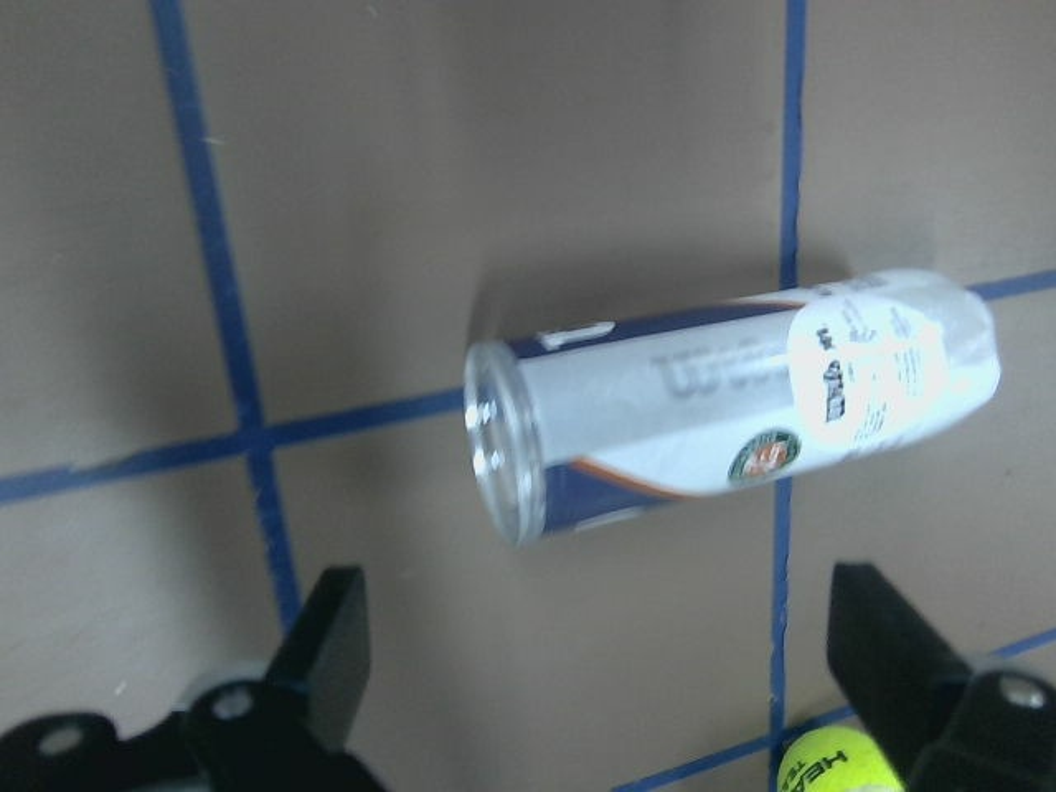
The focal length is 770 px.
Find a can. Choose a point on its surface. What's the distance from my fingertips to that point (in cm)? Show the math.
Where the fingertips would meet: pixel (597, 580), depth ≈ 15.9 cm
Can: pixel (599, 421), depth ≈ 26.4 cm
Ahead = object depth - fingertip depth = 26.4 - 15.9 = 10.5 cm
Right of the fingertips ≈ 0.8 cm
Down from the fingertips ≈ -2.9 cm
Straight-line distance = sqrt(ahead^2 + right^2 + down^2) = sqrt(10.5^2 + 0.8^2 + (-2.9)^2) = 10.9 cm
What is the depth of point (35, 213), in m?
0.256
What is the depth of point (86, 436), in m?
0.281
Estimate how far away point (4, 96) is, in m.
0.244
